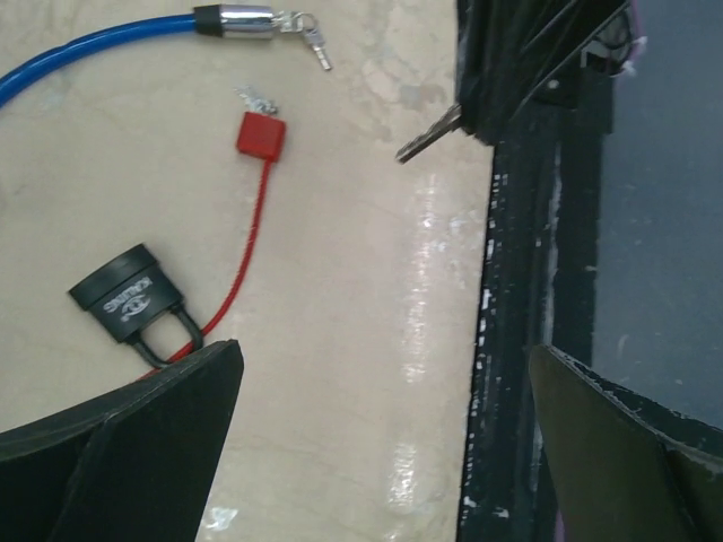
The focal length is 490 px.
Seen in the photo, is the small key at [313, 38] positioned left or right of the lock?
A) right
B) left
Answer: A
In the displayed image, does the small key lie down or up relative to the lock?
A) down
B) up
Answer: B
